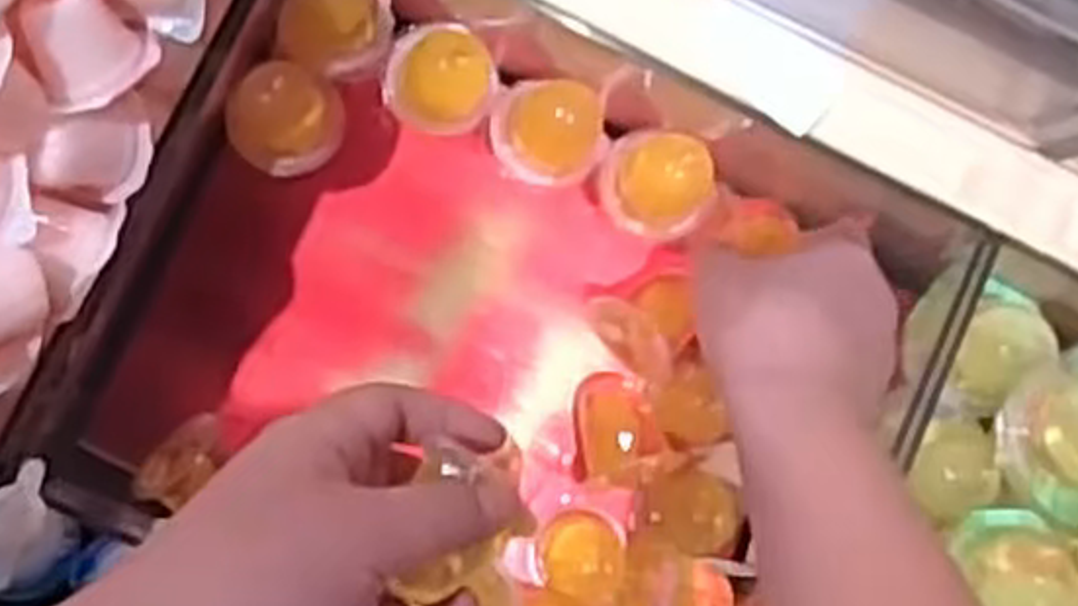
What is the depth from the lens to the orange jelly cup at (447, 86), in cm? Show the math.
Edges: (384, 78), (498, 78)
True size parallel to the image plane ≈ 4.7 cm
Size in pixels = 498 - 384 = 114 px
Focal length ≈ 1490 px
Distance from the camera = focal length * true size / size in pixels = 1490 * 4.7 / 114 = 61.4 cm
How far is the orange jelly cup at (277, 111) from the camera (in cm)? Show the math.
Edges: (223, 118), (345, 118)
True size parallel to the image plane ≈ 4.9 cm
Size in pixels = 345 - 223 = 122 px
Distance from the camera = focal length * true size / size in pixels = 1490 * 4.9 / 122 = 59.8 cm
